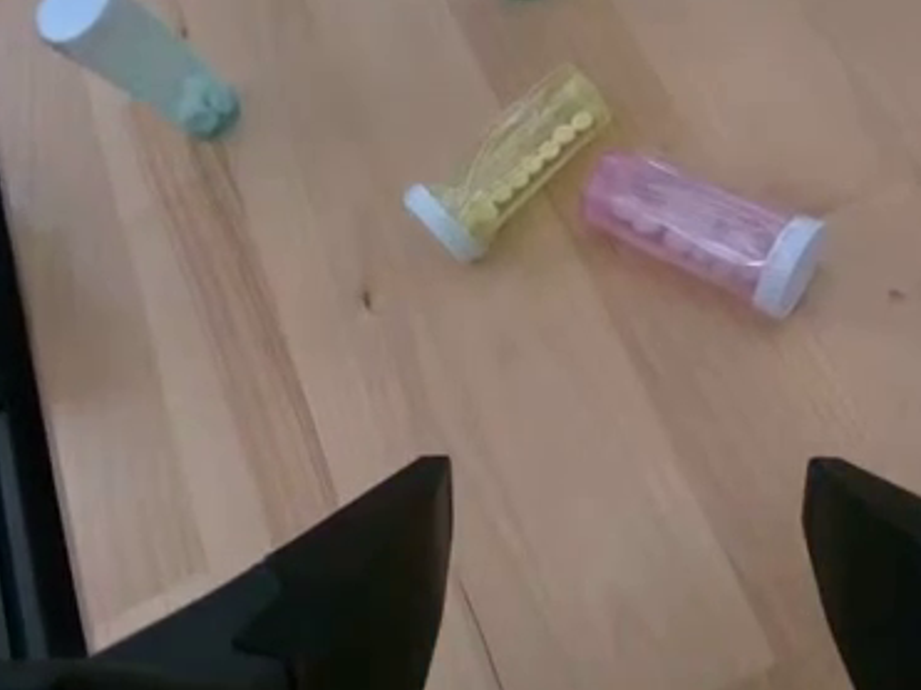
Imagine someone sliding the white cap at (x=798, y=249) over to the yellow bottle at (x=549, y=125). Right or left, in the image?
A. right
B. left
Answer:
B
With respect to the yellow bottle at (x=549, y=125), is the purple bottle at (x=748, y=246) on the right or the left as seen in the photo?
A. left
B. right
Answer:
B
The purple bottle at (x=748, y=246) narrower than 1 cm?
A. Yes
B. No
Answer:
B
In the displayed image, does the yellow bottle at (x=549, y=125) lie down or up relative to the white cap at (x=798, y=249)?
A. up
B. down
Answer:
A
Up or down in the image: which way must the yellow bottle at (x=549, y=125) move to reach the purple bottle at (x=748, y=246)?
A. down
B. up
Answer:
A
